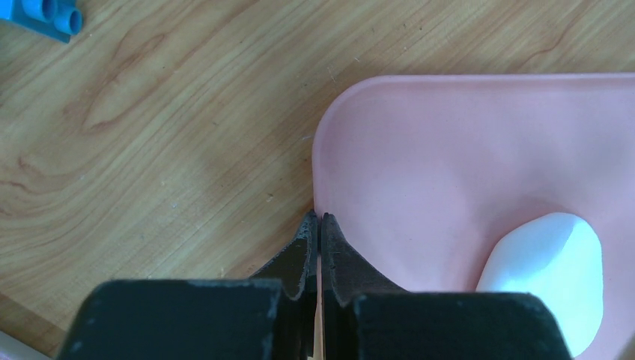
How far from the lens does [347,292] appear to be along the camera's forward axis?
0.224ft

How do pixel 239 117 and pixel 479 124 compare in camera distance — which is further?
pixel 479 124

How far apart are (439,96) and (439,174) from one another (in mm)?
39

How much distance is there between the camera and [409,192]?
0.537ft

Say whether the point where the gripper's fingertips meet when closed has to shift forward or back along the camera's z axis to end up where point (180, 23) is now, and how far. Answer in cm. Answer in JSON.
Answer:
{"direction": "back", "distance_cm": 2.2}

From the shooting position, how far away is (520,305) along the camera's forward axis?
33 mm

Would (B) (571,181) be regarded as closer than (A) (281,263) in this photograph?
No

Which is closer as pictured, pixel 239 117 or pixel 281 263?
pixel 281 263

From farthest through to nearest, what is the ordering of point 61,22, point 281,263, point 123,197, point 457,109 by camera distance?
1. point 457,109
2. point 123,197
3. point 61,22
4. point 281,263

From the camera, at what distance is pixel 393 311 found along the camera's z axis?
3.3 cm

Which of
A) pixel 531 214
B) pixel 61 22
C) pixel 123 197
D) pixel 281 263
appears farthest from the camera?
pixel 531 214

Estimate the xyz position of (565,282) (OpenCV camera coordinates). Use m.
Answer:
(0.139, 0.057, 0.183)

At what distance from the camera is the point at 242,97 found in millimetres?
139

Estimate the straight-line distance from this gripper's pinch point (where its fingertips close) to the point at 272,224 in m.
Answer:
0.02

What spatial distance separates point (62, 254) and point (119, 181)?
0.128 feet

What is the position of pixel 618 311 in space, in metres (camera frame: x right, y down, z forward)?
(0.196, 0.085, 0.213)

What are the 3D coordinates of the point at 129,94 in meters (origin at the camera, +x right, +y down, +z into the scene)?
(-0.077, -0.035, 0.128)

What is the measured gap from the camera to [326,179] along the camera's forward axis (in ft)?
0.50

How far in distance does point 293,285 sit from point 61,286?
123 millimetres

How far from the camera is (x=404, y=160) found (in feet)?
0.53

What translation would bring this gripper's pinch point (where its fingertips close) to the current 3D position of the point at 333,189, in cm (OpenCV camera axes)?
(0.6, -1.4, 0.6)

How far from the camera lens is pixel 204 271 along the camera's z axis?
14.9 cm

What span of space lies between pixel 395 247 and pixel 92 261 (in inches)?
5.50

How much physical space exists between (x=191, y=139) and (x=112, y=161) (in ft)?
0.11

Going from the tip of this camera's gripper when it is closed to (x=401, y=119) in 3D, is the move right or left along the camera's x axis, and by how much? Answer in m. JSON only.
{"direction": "right", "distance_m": 0.039}

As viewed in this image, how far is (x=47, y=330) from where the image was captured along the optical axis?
138 millimetres
